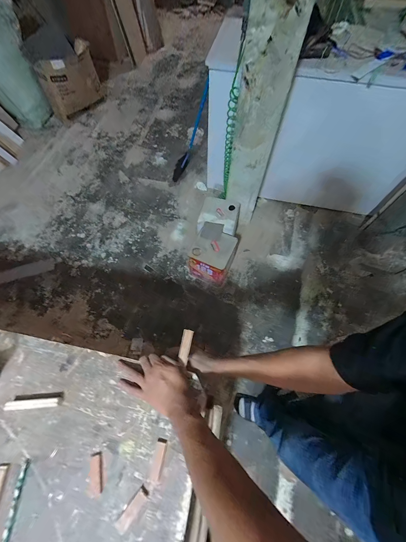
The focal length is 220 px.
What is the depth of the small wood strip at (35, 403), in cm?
42.2
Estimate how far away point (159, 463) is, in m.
0.387
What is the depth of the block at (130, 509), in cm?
36.1
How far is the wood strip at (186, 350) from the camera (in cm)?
47.6
